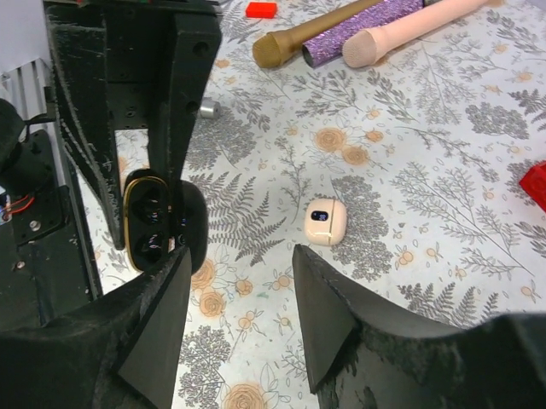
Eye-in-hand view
* **forward distance from the gripper tips along the approach axis to the floral cloth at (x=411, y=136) (inches):** 11
* **the floral cloth horizontal offset from tool tip (inches; positive means left):** -8
